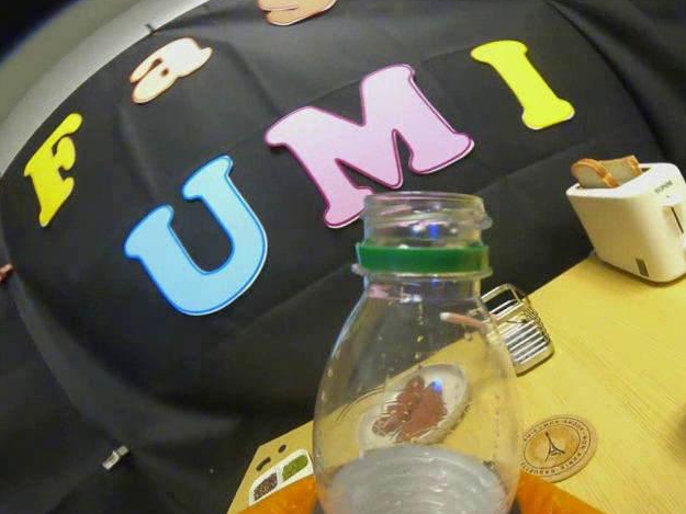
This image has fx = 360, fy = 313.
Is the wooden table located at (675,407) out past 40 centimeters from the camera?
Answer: No.
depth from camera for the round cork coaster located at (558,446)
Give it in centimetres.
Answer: 24.3 centimeters from the camera.
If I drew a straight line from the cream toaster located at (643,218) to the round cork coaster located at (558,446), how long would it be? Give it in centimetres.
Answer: It's about 35.1 centimeters.
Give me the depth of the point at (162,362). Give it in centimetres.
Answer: Looks like 70.2 centimeters.
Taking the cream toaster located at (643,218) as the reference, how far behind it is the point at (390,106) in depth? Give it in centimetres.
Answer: Close to 34.0 centimeters.
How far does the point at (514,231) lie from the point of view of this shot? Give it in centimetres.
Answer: Roughly 67.3 centimeters.
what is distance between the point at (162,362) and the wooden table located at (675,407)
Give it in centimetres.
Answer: 88.0 centimeters
